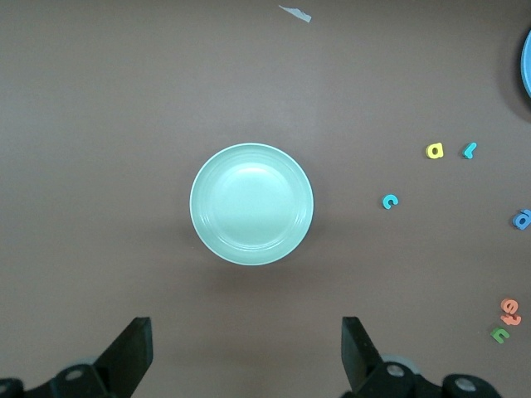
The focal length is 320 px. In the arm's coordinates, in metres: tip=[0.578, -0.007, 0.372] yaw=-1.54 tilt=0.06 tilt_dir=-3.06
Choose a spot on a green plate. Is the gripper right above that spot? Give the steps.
Green plate: at (251, 204)
Spot straight below the gripper: (261, 206)
Offset right in the picture: about -0.015 m
Offset up in the picture: about 0.003 m
Picture right, in the arm's axes = (cos(yaw), sin(yaw)) = (cos(-1.54), sin(-1.54)) = (0.031, -1.000)
Picture up, in the arm's axes = (-sin(yaw), cos(yaw)) = (1.000, 0.031)
Move = offset right * picture right + offset up * picture up = -0.015 * (0.031, -1.000) + 0.003 * (1.000, 0.031) = (0.003, 0.015) m
Goal = tip + move = (0.578, -0.007) + (0.003, 0.015) = (0.581, 0.008) m
Distance to move = sqrt(0.003^2 + 0.015^2) = 0.015 m
Lined up (within 0.02 m)? 0.015 < 0.02, so yes
